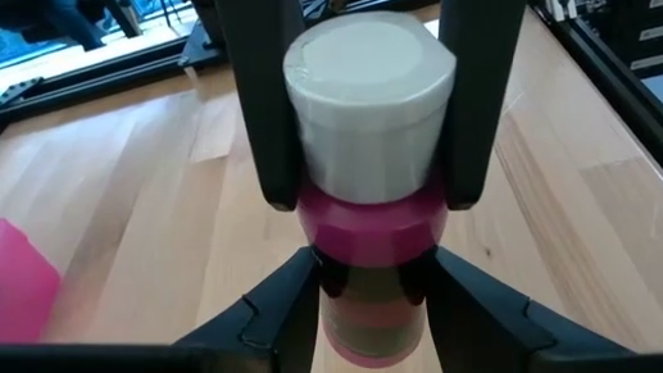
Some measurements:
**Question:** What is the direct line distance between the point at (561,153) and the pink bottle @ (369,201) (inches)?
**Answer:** Estimated: 11.2 in.

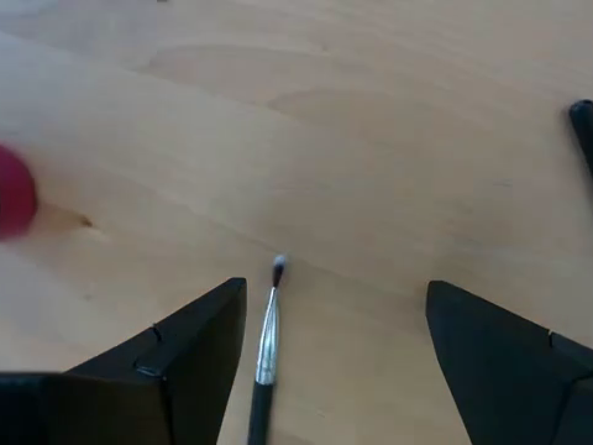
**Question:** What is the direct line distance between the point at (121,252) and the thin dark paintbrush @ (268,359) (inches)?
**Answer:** Estimated: 2.2 in.

